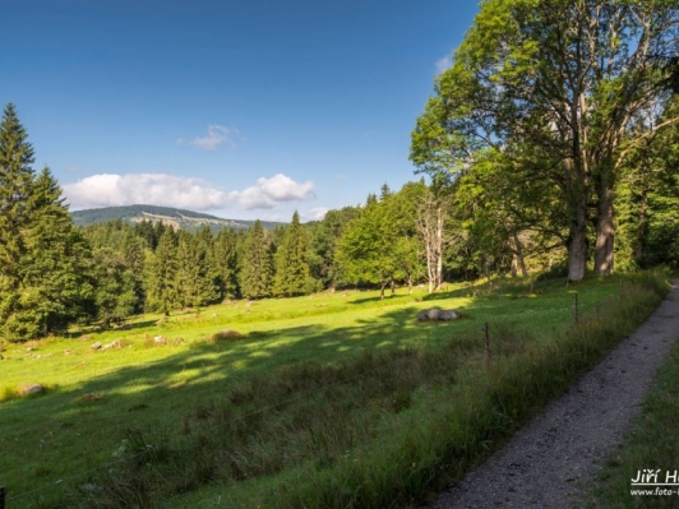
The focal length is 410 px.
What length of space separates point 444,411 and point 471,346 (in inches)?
323

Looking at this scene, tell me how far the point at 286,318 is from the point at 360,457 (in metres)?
35.0

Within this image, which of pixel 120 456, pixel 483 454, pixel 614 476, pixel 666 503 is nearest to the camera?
pixel 666 503

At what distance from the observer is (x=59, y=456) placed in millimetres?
11783

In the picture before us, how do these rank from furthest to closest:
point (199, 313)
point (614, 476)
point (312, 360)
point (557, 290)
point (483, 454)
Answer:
point (199, 313) → point (557, 290) → point (312, 360) → point (483, 454) → point (614, 476)

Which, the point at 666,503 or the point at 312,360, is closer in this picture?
the point at 666,503

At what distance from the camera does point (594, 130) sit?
94.1 ft

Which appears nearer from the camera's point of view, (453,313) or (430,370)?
(430,370)

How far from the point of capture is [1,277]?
4430cm

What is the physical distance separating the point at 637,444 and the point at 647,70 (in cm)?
2904

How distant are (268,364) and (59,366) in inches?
598

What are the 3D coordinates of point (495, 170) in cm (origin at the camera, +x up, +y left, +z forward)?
(607, -1130, 2955)

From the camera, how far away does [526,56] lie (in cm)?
2601

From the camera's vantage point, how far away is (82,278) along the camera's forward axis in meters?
51.0

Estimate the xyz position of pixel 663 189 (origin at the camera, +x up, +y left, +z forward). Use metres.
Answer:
(7.09, -35.29, 44.17)

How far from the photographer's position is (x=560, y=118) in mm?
29519

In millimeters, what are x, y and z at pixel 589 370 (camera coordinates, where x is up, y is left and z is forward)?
(-2951, -6348, 10348)

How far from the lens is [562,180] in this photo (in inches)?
1191

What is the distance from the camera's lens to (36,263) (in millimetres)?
45416

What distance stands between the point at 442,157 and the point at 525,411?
2663 centimetres

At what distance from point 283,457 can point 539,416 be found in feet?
16.8

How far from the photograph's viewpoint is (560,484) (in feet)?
18.6
